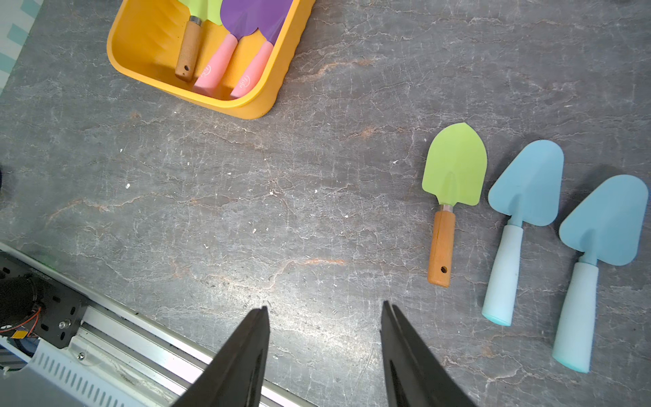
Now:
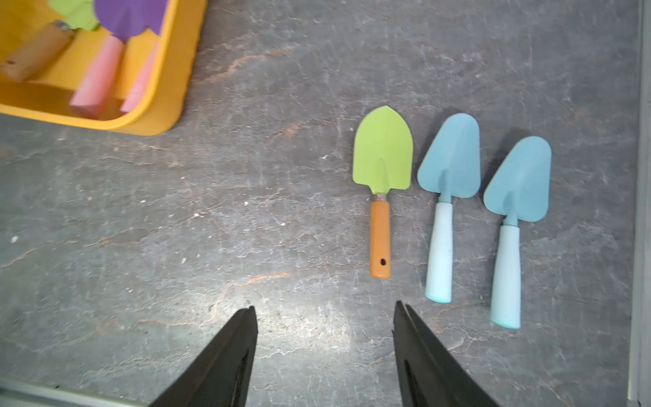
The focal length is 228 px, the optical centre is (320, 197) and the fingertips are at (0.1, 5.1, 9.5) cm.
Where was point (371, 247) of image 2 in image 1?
[431, 254]
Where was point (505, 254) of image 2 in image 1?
[577, 292]
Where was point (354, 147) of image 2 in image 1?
[426, 157]
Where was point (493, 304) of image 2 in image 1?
[557, 341]
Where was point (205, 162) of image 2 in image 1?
[286, 149]
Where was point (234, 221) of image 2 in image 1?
[303, 205]
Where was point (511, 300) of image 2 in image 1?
[579, 342]
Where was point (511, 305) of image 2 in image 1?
[578, 347]
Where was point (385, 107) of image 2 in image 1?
[463, 124]
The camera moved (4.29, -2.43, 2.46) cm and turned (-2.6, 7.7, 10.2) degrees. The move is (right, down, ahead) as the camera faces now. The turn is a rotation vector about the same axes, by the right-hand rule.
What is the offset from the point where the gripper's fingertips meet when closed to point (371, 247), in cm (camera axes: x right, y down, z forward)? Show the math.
Same point in image 1: (431, 254)
Lens distortion: small
With the camera's turn undone = (431, 254) rotated by (2.6, -7.7, -10.2) degrees = (401, 224)
Disparity in x = 401 − 371 = 30 px
Pixels from centre = 401 − 320 = 81 px
Depth = (focal length × move right − pixels from centre × move ahead) / disparity = (228 × 4.29 − 81 × 2.46) / 30 = (978.12 − 199.26) / 30 = 778.86 / 30 = 26.0 cm
Right of the camera ≈ 5.7 cm
Down from the camera ≈ 5.3 cm
Offset = (right, down, depth) − fingertips = (5.7, 5.3, 26.0) − (0.1, 5.1, 9.5) = (5.6, 0.2, 16.5) cm
Would the fingertips close on that exact spot? no
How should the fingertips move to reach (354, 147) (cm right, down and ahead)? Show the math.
Same point in image 1: (426, 157)
Lens distortion: small
With the camera's turn undone = (426, 157) rotated by (2.6, -7.7, -10.2) degrees = (383, 134)
Disparity in x = 383 − 354 = 29 px
Pixels from centre = 383 − 320 = 63 px
Depth = (focal length × move right − pixels from centre × move ahead) / disparity = (228 × 4.29 − 63 × 2.46) / 29 = (978.12 − 154.98) / 29 = 823.14 / 29 = 28.4 cm
Right of the camera ≈ 4.2 cm
Down from the camera ≈ -5.9 cm
Offset = (right, down, depth) − fingertips = (4.2, -5.9, 28.4) − (0.1, 5.1, 9.5) = (4.1, -11.0, 18.9) cm
Would the fingertips close on that exact spot? no
